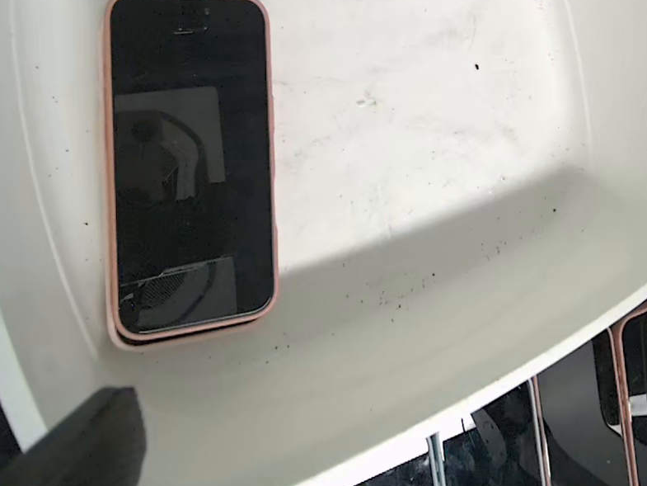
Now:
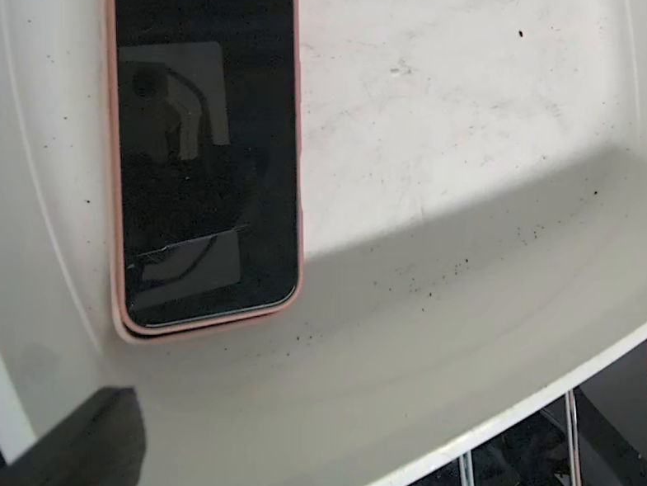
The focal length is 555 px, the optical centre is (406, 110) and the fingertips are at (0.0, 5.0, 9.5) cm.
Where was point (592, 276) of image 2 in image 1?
[549, 284]
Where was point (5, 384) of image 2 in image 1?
[19, 378]
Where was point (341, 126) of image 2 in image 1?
[313, 153]
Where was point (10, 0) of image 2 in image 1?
[21, 50]
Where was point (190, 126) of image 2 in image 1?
[187, 168]
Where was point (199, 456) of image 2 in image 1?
[188, 449]
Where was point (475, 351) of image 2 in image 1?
[440, 354]
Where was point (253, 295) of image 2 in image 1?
[233, 306]
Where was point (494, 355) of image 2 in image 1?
[458, 355]
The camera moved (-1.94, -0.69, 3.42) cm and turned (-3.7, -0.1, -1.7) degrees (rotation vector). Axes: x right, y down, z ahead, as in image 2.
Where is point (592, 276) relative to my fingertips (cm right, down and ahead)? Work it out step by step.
In image 1: (549, 284)
Lens distortion: small
Without the rotation = (549, 284) rotated by (3.7, 0.1, 1.7) degrees = (543, 250)
Disparity in x = 543 - 592 = -49 px
Pixels from centre = 543 - 406 = 137 px
Depth = (focal length · move right - pixels from centre · move ahead) / disparity = (555 · (-1.94) - 137 · 3.42) / (-49) = (-1076.7 - 468.54) / (-49) = -1545.24 / (-49) = 31.5 cm
Right of the camera ≈ 10.6 cm
Down from the camera ≈ 8.9 cm
Offset = (right, down, depth) - fingertips = (10.6, 8.9, 31.5) - (0.0, 5.0, 9.5) = (10.6, 3.9, 22.0) cm
Between the fingers? no
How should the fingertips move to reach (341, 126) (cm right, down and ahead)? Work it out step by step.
In image 1: (313, 153)
Lens distortion: small
Without the rotation = (313, 153) rotated by (3.7, 0.1, 1.7) degrees = (314, 114)
Disparity in x = 314 - 341 = -27 px
Pixels from centre = 314 - 406 = -92 px
Depth = (focal length · move right - pixels from centre · move ahead) / disparity = (555 · (-1.94) - (-92) · 3.42) / (-27) = (-1076.7 - (-314.64)) / (-27) = -762.06 / (-27) = 28.2 cm
Right of the camera = (x - centre x) · depth / focal length = (341 - 406) · 28.2 / 555 = -3.3 cm
Down from the camera = (y - centre y) · depth / focal length = (126 - 110) · 28.2 / 555 = 0.8 cm
Offset = (right, down, depth) - fingertips = (-3.3, 0.8, 28.2) - (0.0, 5.0, 9.5) = (-3.3, -4.2, 18.7) cm
Between the fingers? no
